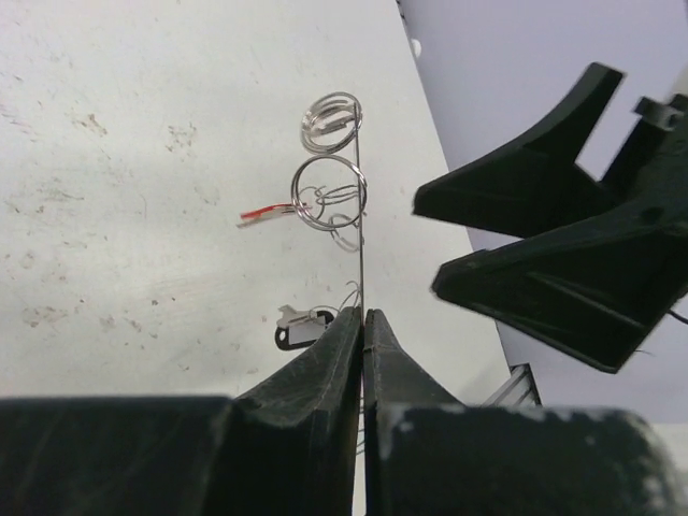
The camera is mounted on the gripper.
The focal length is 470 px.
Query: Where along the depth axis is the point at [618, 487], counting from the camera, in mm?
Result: approx. 28 millimetres
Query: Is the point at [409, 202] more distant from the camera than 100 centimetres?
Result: no
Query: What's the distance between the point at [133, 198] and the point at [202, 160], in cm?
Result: approx. 7 centimetres
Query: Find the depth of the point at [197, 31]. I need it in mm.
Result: approx. 430 millimetres
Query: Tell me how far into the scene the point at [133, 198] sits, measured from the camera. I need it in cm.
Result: approx. 34 centimetres
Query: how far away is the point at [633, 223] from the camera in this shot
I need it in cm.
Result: approx. 15 centimetres
